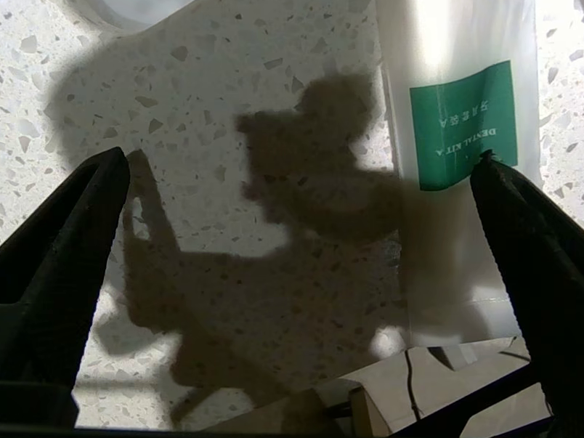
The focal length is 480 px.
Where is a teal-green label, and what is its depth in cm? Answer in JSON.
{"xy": [463, 107], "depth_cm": 12.0}
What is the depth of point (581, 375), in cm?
7.8
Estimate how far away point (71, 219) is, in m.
0.090
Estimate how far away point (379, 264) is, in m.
0.148
